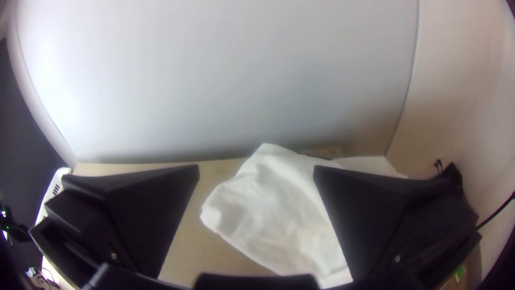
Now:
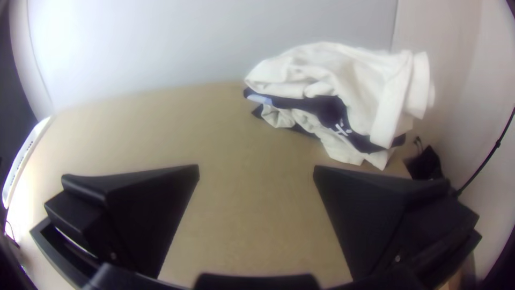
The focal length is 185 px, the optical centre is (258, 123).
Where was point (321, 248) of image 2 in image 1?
out of view
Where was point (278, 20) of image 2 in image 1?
[260, 78]
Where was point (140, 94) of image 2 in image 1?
[138, 163]
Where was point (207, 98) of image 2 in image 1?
hidden
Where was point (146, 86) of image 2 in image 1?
[145, 145]
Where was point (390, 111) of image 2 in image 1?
out of view
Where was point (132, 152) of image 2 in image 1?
hidden
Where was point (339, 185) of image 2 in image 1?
on the gripper
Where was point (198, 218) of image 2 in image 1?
out of view
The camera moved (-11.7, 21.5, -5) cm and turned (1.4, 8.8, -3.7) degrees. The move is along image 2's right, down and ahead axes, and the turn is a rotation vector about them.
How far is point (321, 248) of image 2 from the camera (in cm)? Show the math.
Match in image 1: out of view, so can't triangulate
Depth ≈ 17.8 cm
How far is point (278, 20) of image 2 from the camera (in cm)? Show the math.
Match in image 1: (260, 78)
Lens distortion: too large to triangulate
Depth ≈ 50.0 cm
